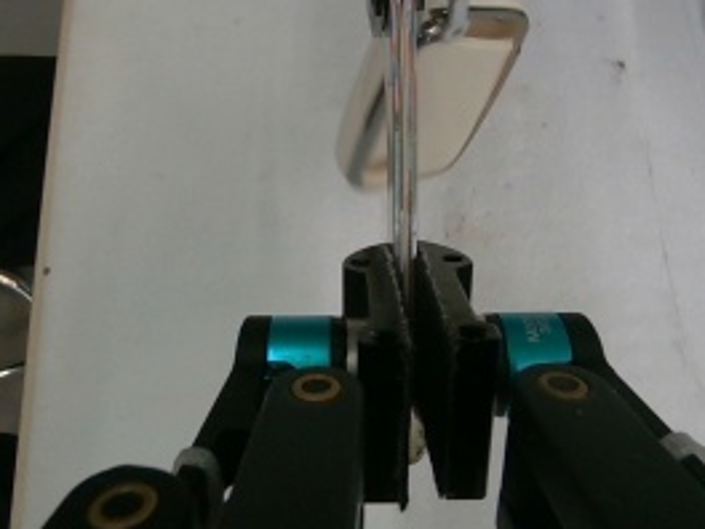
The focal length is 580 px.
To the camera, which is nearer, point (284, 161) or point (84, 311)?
point (84, 311)

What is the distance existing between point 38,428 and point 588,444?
217 mm

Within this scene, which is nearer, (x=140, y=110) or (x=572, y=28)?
(x=140, y=110)

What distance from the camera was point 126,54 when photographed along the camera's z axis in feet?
0.866

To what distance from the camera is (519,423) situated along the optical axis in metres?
0.067

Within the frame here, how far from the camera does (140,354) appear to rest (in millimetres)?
226

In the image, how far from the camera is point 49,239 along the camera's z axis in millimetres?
236

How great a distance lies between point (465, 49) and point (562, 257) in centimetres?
15.2

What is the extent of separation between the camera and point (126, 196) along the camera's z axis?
0.801 feet

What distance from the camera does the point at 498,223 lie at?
0.252 metres

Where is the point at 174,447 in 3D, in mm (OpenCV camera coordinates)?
(-67, 69, 217)

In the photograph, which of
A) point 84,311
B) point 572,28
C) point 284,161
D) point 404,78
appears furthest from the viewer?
point 572,28

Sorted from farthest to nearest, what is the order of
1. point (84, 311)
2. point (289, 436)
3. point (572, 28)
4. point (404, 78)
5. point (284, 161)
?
point (572, 28)
point (284, 161)
point (84, 311)
point (404, 78)
point (289, 436)

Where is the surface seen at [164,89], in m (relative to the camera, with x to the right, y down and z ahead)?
(-0.085, -0.079, 0.260)

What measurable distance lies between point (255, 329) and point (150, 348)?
0.162 metres

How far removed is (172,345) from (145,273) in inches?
1.27

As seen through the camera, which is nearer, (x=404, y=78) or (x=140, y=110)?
(x=404, y=78)

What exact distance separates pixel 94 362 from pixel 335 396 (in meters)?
0.187

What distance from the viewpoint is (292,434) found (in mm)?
60

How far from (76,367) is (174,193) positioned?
8.1cm

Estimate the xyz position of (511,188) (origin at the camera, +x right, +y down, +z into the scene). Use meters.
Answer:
(0.070, -0.033, 0.258)

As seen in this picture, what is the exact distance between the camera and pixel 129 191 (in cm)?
24.5

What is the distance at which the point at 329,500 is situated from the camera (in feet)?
0.168
